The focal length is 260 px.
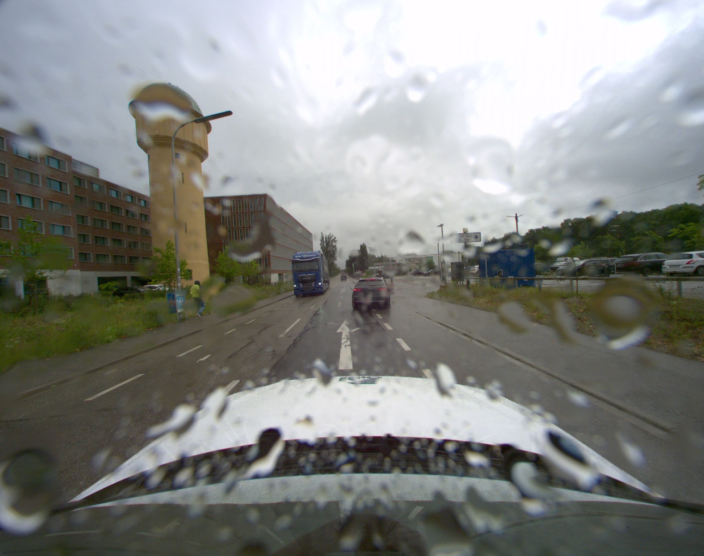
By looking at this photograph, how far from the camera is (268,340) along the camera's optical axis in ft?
22.1

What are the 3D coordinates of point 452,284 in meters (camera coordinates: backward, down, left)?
(-16.28, 0.47, -5.91)

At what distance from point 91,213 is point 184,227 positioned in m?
14.1

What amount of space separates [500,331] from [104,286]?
5109 cm

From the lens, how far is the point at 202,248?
50.0 metres

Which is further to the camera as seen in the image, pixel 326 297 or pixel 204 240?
pixel 204 240

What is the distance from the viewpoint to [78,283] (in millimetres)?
37806

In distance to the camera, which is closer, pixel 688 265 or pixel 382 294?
pixel 382 294

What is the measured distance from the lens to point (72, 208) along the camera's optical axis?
37.5m

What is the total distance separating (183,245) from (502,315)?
174 ft

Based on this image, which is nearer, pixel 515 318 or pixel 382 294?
pixel 515 318

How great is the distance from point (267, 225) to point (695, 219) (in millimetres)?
62880

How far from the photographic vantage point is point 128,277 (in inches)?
1996

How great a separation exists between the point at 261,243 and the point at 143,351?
57638 mm

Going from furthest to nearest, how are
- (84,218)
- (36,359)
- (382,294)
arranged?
(84,218) → (382,294) → (36,359)

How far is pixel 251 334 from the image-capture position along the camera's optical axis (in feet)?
25.4

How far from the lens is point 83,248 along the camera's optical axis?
42861mm

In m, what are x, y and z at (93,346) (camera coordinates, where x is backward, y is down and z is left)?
(-7.22, 1.90, 7.21)

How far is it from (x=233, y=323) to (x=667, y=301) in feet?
40.5

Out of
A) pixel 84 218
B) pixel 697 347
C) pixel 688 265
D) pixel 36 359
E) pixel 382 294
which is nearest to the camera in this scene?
pixel 697 347

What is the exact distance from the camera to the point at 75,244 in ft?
124

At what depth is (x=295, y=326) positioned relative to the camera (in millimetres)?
8286

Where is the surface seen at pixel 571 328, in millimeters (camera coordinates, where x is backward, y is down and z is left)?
(-5834, 1133, -4741)
